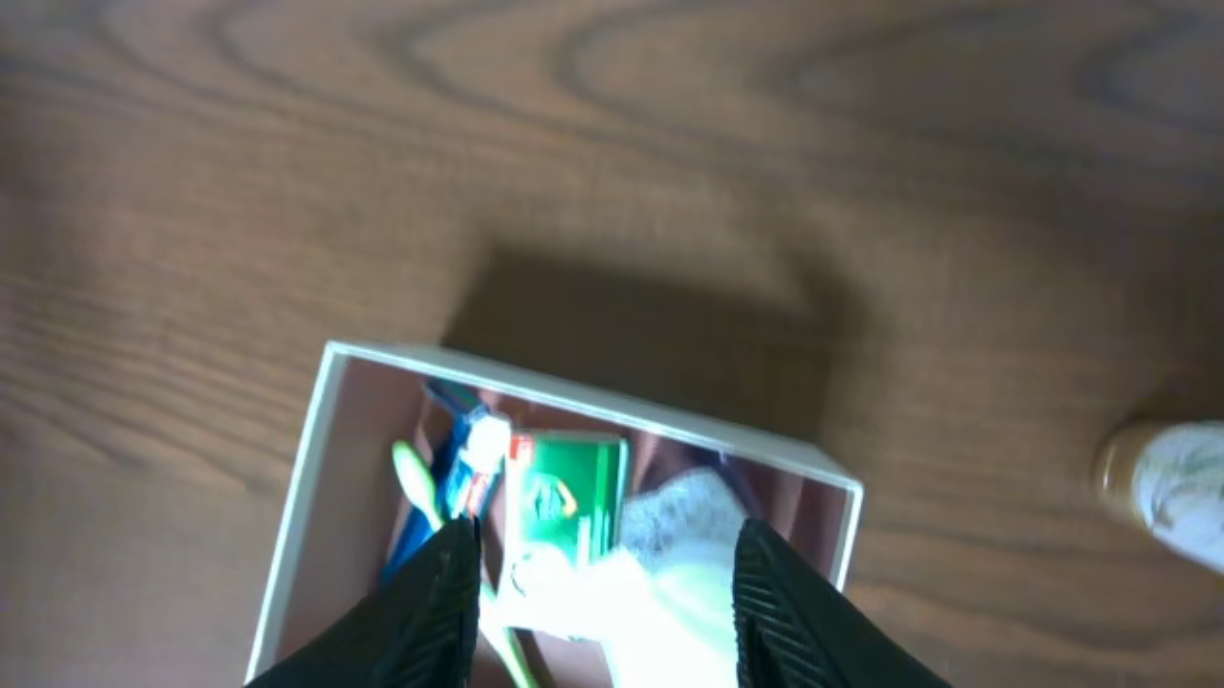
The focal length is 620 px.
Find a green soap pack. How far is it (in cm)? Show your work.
Location: (567, 467)
Edge pixels: (559, 633), (568, 433)
Apparent span = √((568 - 559)² + (633 - 433)²) = 200 px
Actual span ≈ 8.8 cm
Distance from the camera = focal length · actual span / apparent span = 620 · 8.8 / 200 = 27.3 cm
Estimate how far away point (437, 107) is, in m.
0.32
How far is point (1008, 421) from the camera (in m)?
0.27
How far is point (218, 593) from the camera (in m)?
0.33
